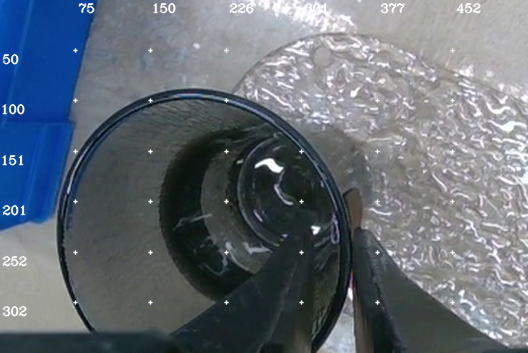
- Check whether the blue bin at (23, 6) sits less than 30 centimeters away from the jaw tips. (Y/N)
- Y
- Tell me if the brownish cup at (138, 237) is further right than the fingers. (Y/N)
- N
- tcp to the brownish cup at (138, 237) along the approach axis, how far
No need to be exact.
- 2 centimeters from the fingertips.
